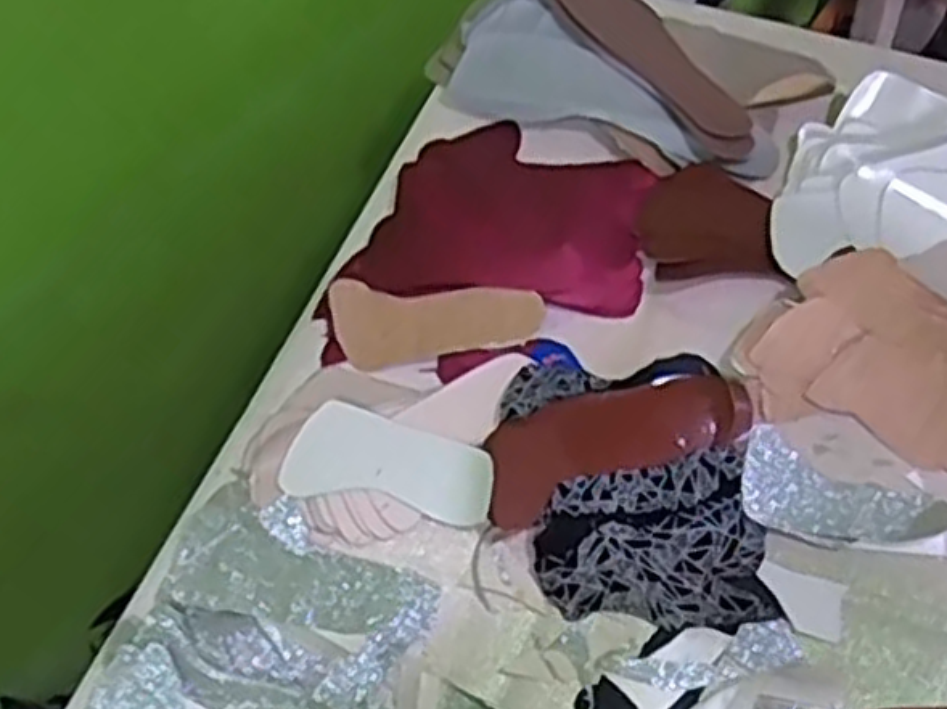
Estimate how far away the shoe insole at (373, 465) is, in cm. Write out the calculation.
Endpoints: (289, 446), (492, 484)
Actual size ≈ 15.1 cm
Apparent size = √((492 − 289)² + (484 − 446)²) = 207 px
Focal length ≈ 1050 px
Distance = focal length × actual size ÷ apparent size = 1050 × 15.1 ÷ 207 = 76.6 cm
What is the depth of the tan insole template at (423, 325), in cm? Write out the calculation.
Endpoints: (330, 321), (538, 334)
Actual size ≈ 16.5 cm
Apparent size = √((538 − 330)² + (334 − 321)²) = 208 px
Distance = focal length × actual size ÷ apparent size = 1050 × 16.5 ÷ 208 = 83.3 cm
